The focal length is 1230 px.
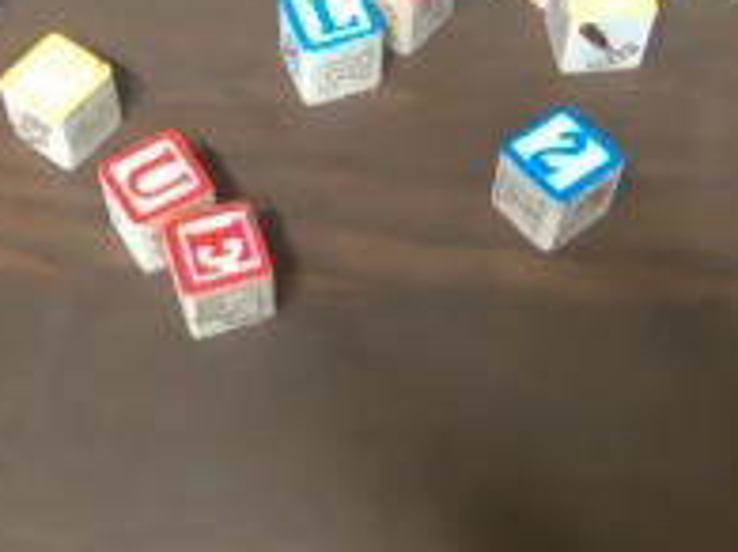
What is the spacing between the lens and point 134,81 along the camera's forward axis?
46.8cm

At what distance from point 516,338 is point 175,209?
12.0cm

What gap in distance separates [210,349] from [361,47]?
123 millimetres

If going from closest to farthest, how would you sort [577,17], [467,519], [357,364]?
1. [467,519]
2. [357,364]
3. [577,17]

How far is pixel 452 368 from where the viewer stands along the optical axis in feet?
1.344

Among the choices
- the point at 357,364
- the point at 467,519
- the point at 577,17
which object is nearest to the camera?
the point at 467,519

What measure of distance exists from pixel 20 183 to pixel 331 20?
0.417 ft

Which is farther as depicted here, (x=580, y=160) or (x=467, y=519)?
(x=580, y=160)

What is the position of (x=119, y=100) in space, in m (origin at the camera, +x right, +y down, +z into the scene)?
(-0.093, -0.065, 0.450)

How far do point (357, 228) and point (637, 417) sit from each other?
11.3 cm

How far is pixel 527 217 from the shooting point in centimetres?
42.9

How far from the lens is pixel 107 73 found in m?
0.431

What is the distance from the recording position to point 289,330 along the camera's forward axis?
0.415 metres

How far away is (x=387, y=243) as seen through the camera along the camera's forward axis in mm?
434

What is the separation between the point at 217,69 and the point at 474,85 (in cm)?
9.7

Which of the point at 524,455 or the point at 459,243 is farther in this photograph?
the point at 459,243

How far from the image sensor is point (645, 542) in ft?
1.254

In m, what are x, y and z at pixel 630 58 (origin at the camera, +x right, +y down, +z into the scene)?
(0.094, -0.080, 0.471)

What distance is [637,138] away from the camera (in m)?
0.461

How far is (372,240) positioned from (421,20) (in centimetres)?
9.2

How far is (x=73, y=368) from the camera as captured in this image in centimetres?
40.4

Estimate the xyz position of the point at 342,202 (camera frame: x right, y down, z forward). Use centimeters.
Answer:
(-1.1, -2.6, 44.2)
